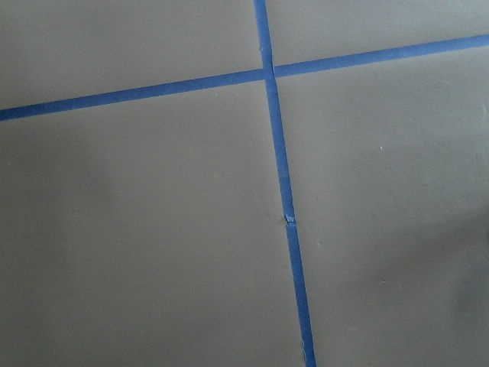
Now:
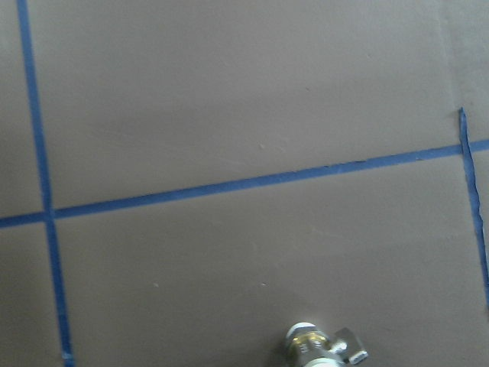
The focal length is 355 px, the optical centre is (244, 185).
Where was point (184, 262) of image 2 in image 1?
[413, 123]
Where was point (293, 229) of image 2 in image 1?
out of view
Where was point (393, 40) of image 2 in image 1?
out of view
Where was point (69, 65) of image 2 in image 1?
out of view
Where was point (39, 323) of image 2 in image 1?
[260, 186]
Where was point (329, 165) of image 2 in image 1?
out of view
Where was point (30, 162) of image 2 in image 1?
[249, 14]
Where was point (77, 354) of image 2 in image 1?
[300, 217]
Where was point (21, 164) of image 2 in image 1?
[239, 16]
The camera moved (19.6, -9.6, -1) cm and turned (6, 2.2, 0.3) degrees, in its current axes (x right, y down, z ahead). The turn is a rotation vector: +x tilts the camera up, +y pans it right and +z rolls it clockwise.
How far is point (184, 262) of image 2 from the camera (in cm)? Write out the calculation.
Same point in image 1: (413, 123)
Lens distortion: small
Without the rotation = (413, 123) rotated by (-6, -2.2, -0.3) degrees = (394, 161)
Shift in x = 394 − 184 = 210 px
Pixels from centre = 394 − 244 = 150 px
Depth = (focal length × move right − pixels from centre × move ahead) / shift = (355 × 19.6 − 150 × (-1)) / 210 = (6958 − (-150)) / 210 = 7108 / 210 = 33.8 cm
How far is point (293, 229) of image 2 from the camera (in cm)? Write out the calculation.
Same point in image 1: out of view, so can't triangulate
Depth ≈ 34.1 cm
